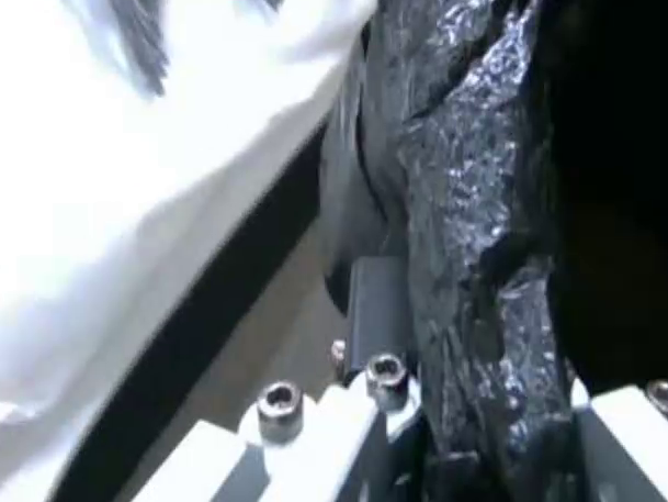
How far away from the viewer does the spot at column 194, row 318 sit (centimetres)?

The spot at column 194, row 318 sits about 35.6 centimetres away.

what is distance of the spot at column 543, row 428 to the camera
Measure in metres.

Approximately 0.084 metres.

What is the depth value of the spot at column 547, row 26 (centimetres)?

Looks like 9.8 centimetres.

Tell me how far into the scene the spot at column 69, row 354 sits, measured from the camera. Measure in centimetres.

26.9 centimetres or so.

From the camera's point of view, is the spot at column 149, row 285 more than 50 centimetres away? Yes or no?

No.

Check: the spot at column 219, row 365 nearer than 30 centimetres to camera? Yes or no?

No.

